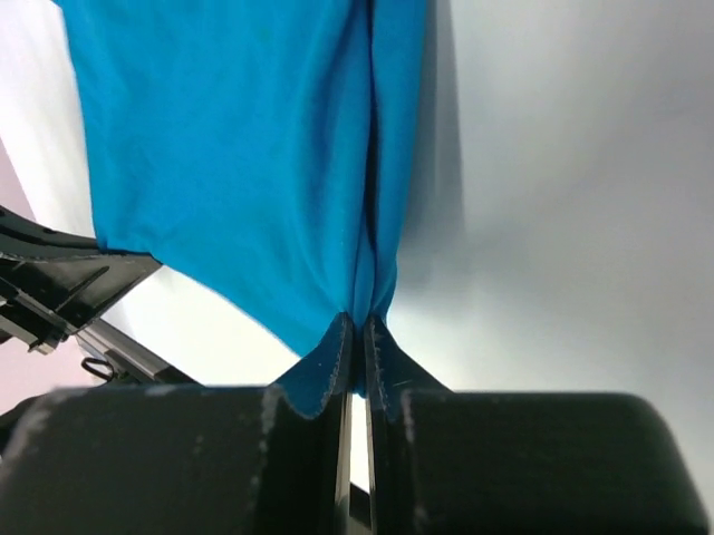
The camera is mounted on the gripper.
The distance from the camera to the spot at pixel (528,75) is 14.2 centimetres.
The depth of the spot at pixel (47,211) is 60.2 centimetres.
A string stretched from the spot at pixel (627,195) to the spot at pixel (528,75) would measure 5.0 centimetres.
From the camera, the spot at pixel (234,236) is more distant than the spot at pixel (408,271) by 6.6 centimetres.
